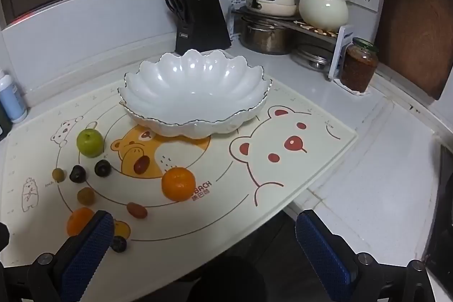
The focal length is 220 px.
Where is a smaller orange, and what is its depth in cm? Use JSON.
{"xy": [178, 182], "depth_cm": 28.0}
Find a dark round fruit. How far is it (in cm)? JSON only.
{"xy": [77, 176], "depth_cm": 30.1}
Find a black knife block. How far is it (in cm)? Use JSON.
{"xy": [204, 32], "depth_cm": 59.4}
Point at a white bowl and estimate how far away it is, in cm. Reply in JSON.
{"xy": [192, 95], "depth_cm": 47.3}
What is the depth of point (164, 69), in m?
0.48
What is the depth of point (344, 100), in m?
0.48
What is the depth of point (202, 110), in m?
0.43
